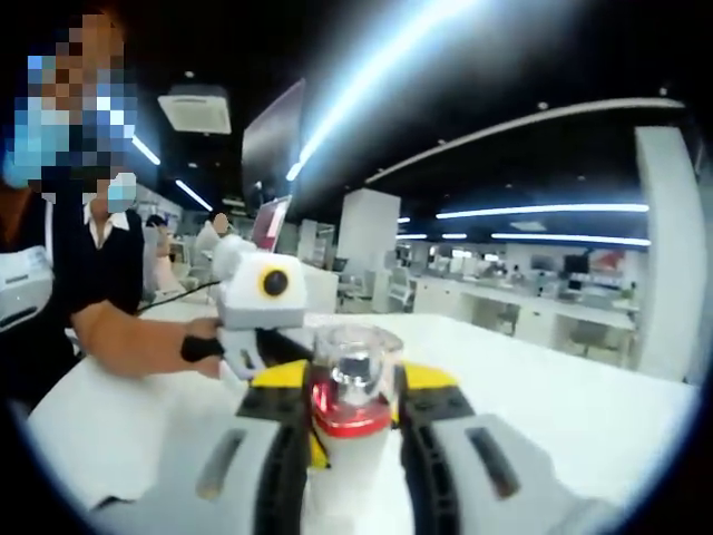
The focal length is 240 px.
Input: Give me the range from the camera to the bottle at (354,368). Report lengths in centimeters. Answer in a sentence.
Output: The bottle at (354,368) is at a depth of 9 centimeters.
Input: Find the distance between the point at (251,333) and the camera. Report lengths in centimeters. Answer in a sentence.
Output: The point at (251,333) lies at roughly 18 centimeters from the camera.
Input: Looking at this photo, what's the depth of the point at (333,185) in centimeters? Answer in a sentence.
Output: From where the picture was taken, the point at (333,185) is about 554 centimeters away.
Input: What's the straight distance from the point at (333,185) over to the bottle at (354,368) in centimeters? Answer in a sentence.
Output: The straight-line distance between the point at (333,185) and the bottle at (354,368) is 582 centimeters.
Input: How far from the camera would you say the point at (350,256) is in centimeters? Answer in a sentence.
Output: In this image, the depth of the point at (350,256) is roughly 513 centimeters.
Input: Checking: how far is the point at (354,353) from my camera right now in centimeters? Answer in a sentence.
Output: The distance between the lens and the point at (354,353) is 9 centimeters.
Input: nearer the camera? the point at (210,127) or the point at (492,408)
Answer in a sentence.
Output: The nearer to the camera, of the point at (210,127) and the point at (492,408), is the point at (492,408).
